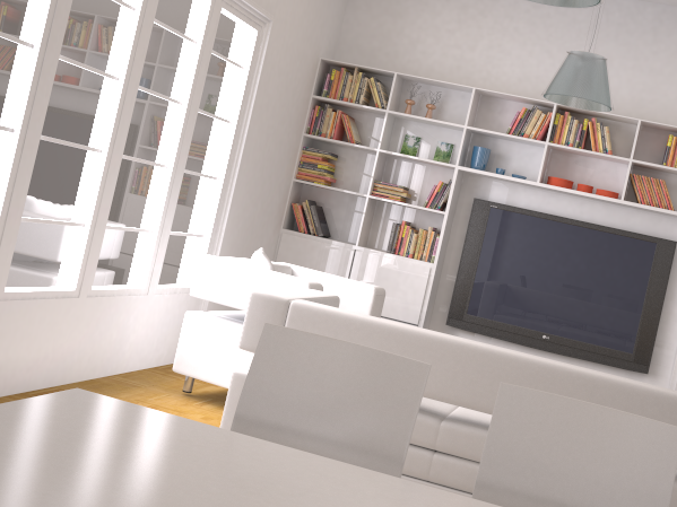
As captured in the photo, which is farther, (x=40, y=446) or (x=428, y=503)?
(x=428, y=503)

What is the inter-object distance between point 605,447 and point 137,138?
4048 millimetres

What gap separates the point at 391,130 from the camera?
8.41 m

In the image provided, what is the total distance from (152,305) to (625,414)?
14.5 feet

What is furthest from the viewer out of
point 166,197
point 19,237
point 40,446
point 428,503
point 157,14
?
point 166,197

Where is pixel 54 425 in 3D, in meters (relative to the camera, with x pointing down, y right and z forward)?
(0.34, -0.57, 2.09)

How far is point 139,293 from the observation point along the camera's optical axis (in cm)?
631

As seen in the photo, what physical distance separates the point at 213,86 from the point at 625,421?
4.71 meters

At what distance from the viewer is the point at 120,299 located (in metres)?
6.09

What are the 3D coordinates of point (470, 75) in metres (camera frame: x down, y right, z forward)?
(-1.51, 1.12, 8.36)

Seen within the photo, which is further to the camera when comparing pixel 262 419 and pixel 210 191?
pixel 210 191

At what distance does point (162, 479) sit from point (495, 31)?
7.02 m

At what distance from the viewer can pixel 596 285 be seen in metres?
7.87

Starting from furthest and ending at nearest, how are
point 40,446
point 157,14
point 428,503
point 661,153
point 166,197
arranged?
point 661,153, point 166,197, point 157,14, point 428,503, point 40,446

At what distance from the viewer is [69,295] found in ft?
18.2

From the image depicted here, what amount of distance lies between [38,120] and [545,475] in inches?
130

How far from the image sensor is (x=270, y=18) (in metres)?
7.10

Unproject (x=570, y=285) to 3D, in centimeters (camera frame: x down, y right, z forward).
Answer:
(26, 186, 792)

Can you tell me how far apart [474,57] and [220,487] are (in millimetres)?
6921

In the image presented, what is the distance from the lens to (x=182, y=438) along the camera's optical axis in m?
2.19

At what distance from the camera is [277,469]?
2100 millimetres

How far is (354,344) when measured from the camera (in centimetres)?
274

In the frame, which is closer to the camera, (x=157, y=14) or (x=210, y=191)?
(x=157, y=14)
